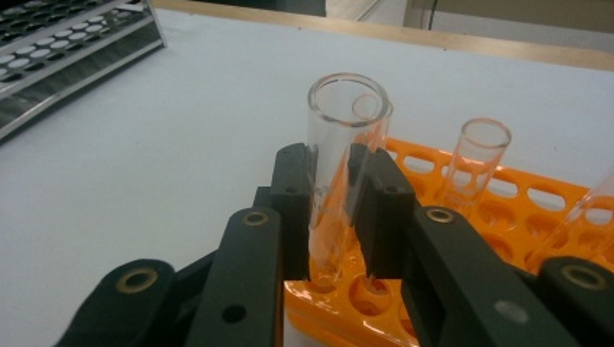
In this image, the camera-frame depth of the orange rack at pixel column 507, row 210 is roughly 16 cm.
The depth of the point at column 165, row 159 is 27 cm.
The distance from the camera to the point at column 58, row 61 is 32 cm.
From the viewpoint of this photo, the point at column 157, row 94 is 35 cm away.
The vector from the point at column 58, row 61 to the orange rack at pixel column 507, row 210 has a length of 41 cm.
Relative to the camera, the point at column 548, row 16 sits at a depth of 118 cm.
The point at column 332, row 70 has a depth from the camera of 37 cm.
